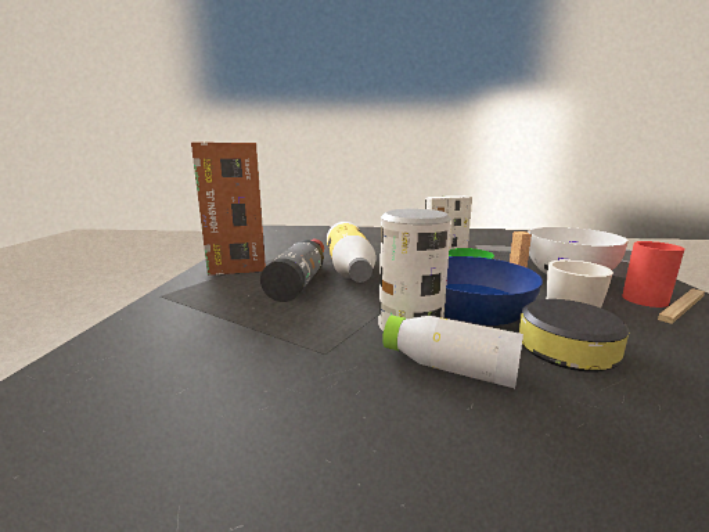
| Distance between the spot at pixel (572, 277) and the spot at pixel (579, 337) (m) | 0.137 |
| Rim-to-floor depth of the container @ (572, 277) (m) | 0.039 |
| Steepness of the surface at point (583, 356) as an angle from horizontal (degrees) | 90 |
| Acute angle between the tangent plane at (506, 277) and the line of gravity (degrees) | 18 |
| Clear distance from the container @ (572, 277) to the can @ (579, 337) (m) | 0.054 |
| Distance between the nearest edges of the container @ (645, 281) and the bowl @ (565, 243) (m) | 0.013 |
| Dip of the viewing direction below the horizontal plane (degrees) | 17 |
